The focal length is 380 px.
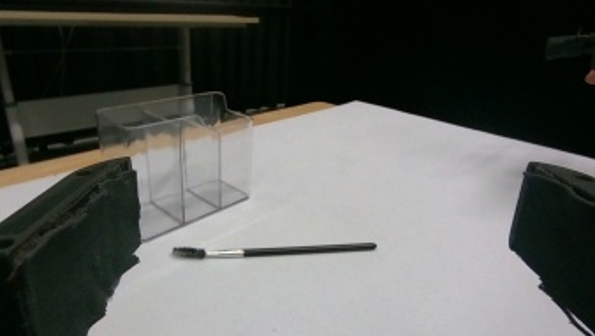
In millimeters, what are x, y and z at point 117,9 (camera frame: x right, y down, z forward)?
(-517, -454, 1063)

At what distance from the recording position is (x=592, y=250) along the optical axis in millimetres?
71

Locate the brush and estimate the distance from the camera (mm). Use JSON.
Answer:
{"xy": [277, 250], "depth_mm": 315}

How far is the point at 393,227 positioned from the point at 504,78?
89.7 centimetres

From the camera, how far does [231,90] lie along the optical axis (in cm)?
262.7

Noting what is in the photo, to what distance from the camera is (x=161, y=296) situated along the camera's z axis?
260mm

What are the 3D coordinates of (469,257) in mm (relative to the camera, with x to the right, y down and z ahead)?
(148, 77, 333)

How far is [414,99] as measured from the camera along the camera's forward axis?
4.325 feet

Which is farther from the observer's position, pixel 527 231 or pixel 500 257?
pixel 500 257

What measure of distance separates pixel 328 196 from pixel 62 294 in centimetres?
36.1

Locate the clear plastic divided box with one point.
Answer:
[176,160]

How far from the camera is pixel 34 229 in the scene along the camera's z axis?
6.0 centimetres

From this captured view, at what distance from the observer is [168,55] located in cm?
215.4

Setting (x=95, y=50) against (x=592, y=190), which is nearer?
(x=592, y=190)

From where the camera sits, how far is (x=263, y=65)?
9.043ft

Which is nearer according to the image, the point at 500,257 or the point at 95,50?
the point at 500,257

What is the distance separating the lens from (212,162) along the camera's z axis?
1.129ft

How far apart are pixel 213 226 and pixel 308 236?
0.087 meters

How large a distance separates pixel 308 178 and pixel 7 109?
146.4 centimetres
